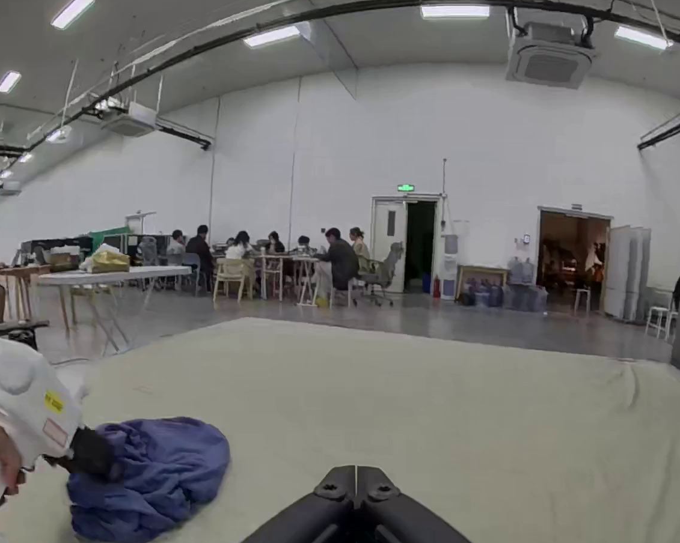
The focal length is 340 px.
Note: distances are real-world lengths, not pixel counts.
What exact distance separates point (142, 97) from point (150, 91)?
420 millimetres

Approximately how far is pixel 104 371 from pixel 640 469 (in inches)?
48.81

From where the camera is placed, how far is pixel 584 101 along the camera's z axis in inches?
222.33

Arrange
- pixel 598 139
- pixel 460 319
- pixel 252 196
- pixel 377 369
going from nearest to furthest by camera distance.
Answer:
pixel 377 369
pixel 460 319
pixel 598 139
pixel 252 196

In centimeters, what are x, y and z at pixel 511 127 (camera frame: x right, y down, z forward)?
(353.2, -314.1, 627.0)

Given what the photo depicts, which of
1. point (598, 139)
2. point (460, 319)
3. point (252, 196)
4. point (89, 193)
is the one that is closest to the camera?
point (460, 319)

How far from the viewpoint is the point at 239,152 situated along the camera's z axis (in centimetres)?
838.0

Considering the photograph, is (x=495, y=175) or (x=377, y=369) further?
(x=495, y=175)

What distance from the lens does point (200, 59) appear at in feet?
21.643

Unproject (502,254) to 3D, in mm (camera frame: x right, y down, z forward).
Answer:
(3278, -407, 6453)

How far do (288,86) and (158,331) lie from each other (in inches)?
278.49

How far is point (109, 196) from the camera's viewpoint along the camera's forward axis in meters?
9.884

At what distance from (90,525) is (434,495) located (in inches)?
17.42

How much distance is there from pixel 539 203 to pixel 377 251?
359.1cm

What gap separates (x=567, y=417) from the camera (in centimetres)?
58.6

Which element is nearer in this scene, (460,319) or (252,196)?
(460,319)

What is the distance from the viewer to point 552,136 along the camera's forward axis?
5994 mm

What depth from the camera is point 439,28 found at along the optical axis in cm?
539.1

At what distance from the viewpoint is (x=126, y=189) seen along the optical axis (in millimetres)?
9728

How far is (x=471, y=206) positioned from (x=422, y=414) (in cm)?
671.8

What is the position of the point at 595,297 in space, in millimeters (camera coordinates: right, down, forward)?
(5689, 383, 6234)

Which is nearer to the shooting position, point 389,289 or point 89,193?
point 389,289

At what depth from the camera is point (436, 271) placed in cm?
681.0
